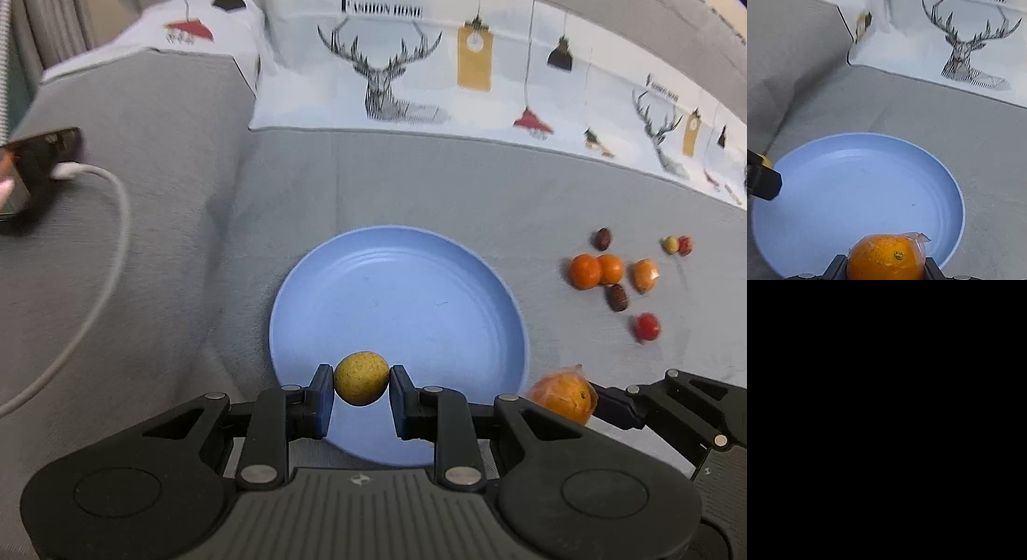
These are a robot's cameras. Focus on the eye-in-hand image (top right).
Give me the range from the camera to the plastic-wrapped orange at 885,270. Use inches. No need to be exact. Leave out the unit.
4

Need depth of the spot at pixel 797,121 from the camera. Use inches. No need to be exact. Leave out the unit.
16

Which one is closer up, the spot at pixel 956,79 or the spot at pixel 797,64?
spot at pixel 797,64

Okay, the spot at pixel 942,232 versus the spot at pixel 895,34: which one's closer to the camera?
spot at pixel 942,232

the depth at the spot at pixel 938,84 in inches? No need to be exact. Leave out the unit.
20

